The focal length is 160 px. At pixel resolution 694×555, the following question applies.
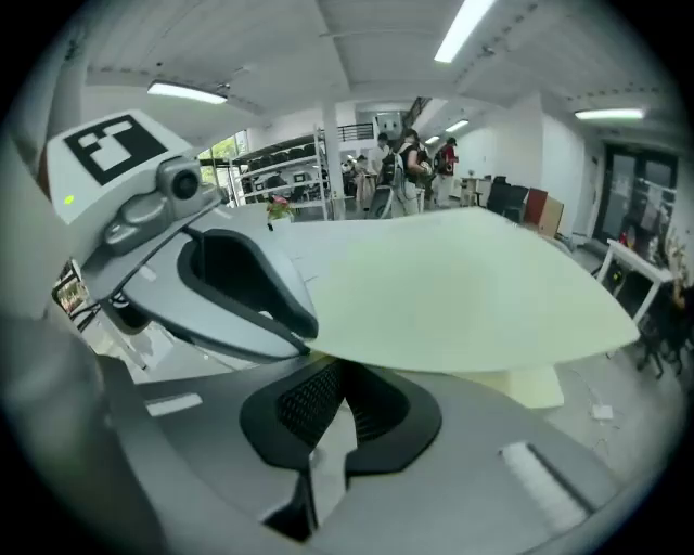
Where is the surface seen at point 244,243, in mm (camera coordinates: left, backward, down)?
(61, -87, -16)

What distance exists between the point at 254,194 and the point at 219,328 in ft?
12.858

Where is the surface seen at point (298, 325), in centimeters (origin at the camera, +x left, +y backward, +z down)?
(2.9, -9.3, 3.3)

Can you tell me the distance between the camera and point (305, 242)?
53.0cm

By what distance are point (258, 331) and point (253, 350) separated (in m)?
0.011

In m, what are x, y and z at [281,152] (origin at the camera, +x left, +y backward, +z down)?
(1.254, -2.566, -2.250)

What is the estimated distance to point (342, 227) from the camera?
2.128ft

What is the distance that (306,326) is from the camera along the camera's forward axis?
9.3 cm

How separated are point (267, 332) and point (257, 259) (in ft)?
0.136

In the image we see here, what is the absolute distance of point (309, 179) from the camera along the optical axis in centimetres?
284.2

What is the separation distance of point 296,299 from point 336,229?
0.567 metres

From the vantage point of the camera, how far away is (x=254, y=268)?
0.291 feet

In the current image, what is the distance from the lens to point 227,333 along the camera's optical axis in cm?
6.4

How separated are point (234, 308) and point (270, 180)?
3.740 metres

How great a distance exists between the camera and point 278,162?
2640mm

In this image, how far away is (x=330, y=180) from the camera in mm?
3005

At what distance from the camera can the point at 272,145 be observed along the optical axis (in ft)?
8.098
